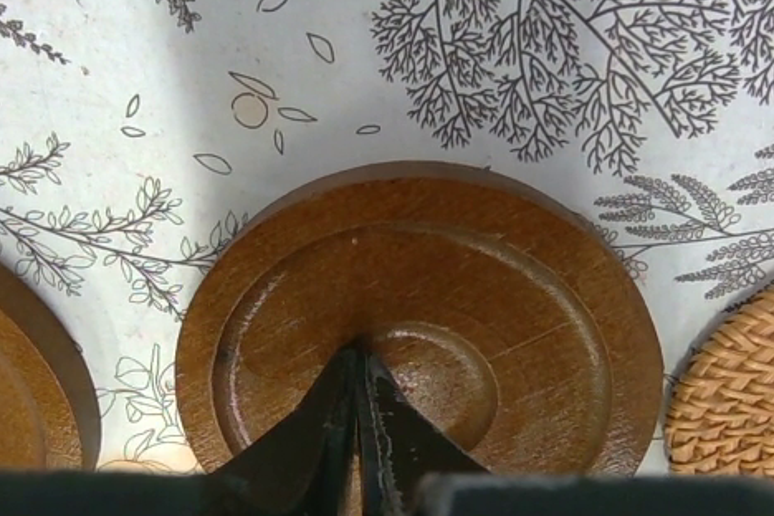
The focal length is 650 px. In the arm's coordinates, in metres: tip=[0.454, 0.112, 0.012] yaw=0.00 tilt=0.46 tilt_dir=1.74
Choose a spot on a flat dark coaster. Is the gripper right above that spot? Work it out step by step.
Flat dark coaster: at (487, 278)
Going straight down, the gripper lands at: (358, 352)
Offset right in the image ≈ 0.027 m
Offset up in the image ≈ 0.025 m
Image right, in the arm's axes = (cos(yaw), sin(yaw)) = (cos(0.00), sin(0.00)) = (1.000, 0.000)
Image up, in the arm's axes = (-sin(yaw), cos(yaw)) = (0.000, 1.000)
Move = offset right × image right + offset up × image up = 0.027 × (1.000, 0.000) + 0.025 × (0.000, 1.000) = (0.027, 0.025) m
Goal = tip + move = (0.454, 0.112) + (0.027, 0.025) = (0.481, 0.137) m
Length of the move = √(0.027² + 0.025²) = 0.037 m
Lined up (within 0.02 m)? 0.037 ≥ 0.02, so no
